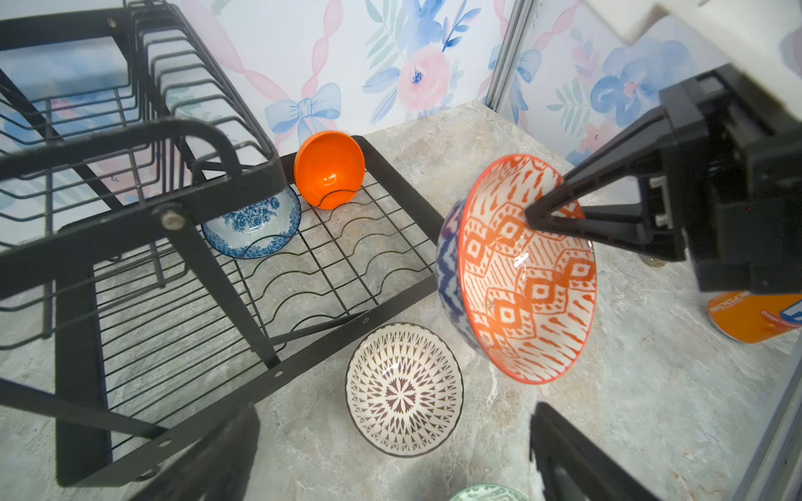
Input: Relative to my fingertips, how far to the side is the white lattice bowl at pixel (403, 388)? No need to be exact.
Output: 13 mm right.
Input: Tell me whether the jaws would still fall short of the white lattice bowl once pushed 100 mm along their axis. True or false?
Output: True.
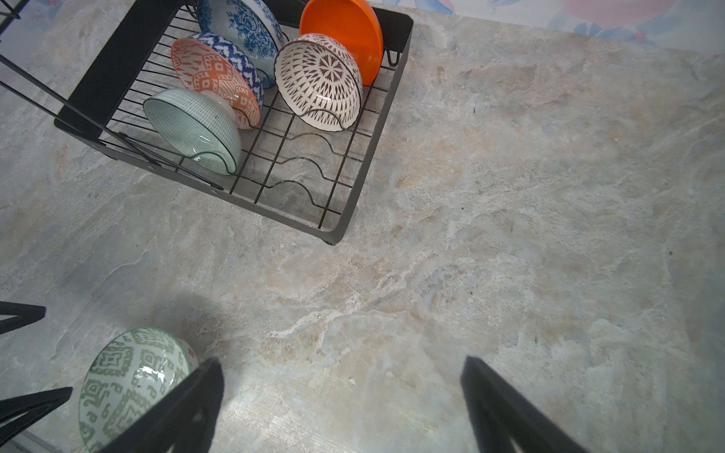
Input: Relative to my fingertips, how far to the side is the grey-green geometric bowl at pixel (130, 384)? No need to be exact.
Output: 232 mm left.
Input: Tell me whether the jaws would still fall short of the grey-green geometric bowl at pixel (130, 384) once pushed 53 mm along their axis. True or false?
Output: True.
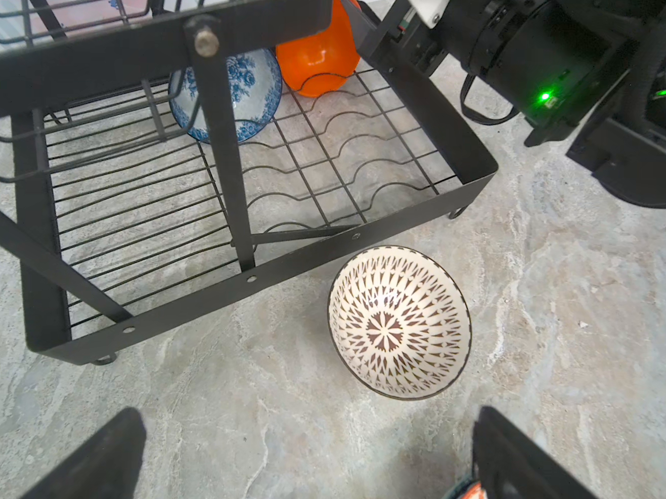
Input: Relative to my fingertips, how far to the side is the white lattice bowl at pixel (399, 321)? No need to be exact.
Output: 86 mm right.
Input: Tell me whether the jaws would still fall short of the blue-patterned bowl at pixel (256, 92) once pushed 900 mm along their axis. True or false?
Output: False.
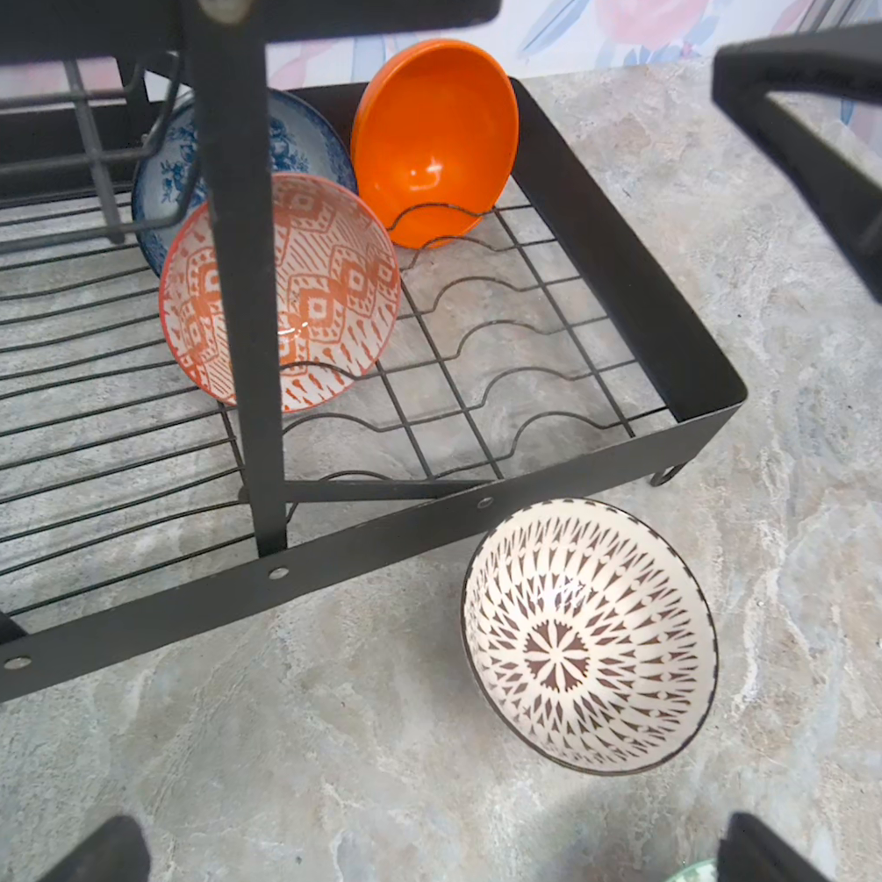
Input: Relative to my fingertips, how far to the side is the dish rack at pixel (151, 618)? No need to be exact.
Output: 106 mm left.
Input: Tell me whether the jaws would still fall short of the dish rack at pixel (151, 618) once pushed 200 mm along their axis. True or false?
Output: False.
